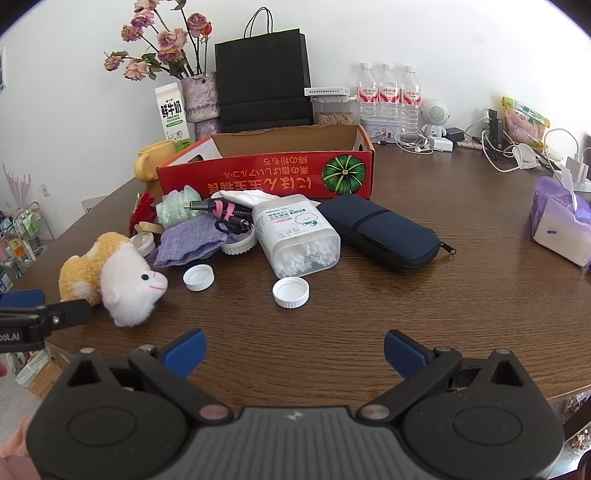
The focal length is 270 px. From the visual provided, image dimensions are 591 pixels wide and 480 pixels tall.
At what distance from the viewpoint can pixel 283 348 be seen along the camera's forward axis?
0.195m

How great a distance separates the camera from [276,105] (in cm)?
65.0

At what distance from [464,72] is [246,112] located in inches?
26.61

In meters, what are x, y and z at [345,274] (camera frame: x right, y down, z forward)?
(0.046, 0.007, 0.252)

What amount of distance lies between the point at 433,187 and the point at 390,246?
252 mm

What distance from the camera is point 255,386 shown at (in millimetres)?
171

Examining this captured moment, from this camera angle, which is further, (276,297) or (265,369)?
(276,297)

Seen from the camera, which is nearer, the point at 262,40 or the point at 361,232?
the point at 361,232

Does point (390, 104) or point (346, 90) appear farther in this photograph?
point (390, 104)

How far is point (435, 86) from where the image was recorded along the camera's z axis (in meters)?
0.610

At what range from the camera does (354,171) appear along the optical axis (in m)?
0.345

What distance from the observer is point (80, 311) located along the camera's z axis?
15.8 cm

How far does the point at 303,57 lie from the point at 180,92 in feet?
1.173

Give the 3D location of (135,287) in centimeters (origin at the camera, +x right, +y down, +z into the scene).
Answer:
(-13.5, 1.8, 20.4)

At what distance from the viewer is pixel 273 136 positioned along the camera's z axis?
536mm

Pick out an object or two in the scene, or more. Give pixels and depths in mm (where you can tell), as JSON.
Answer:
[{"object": "red cardboard box", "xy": [266, 175], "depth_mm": 365}, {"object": "pink tie", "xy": [225, 212]}, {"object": "dark blue zip case", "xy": [381, 231], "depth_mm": 251}]

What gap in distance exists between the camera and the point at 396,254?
23.2 cm

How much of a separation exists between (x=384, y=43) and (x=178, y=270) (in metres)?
0.804
